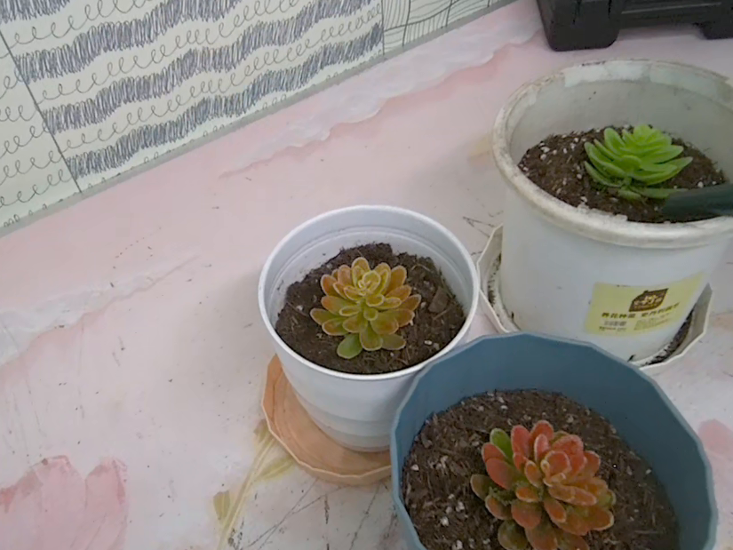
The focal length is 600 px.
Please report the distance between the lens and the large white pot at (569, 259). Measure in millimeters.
381

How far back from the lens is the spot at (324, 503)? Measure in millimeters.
395

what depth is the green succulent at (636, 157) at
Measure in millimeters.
404

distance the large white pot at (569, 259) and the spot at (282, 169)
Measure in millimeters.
346

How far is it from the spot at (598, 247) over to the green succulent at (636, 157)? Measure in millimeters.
79

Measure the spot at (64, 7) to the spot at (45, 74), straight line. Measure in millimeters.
63

